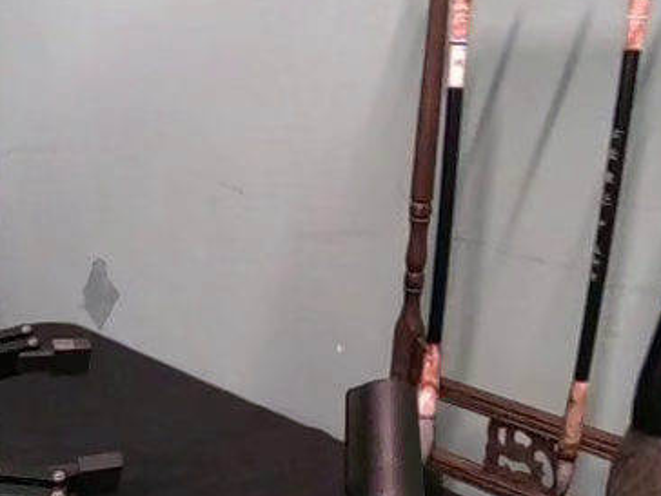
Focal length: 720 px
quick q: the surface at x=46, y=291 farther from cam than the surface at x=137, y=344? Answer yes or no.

yes

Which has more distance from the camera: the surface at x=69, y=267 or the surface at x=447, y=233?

surface at x=69, y=267

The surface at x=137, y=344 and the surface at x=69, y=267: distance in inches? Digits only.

5.4

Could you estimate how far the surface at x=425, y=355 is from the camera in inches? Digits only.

15.3

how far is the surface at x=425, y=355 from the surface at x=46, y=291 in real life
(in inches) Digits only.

23.5

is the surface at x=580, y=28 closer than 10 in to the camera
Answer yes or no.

no

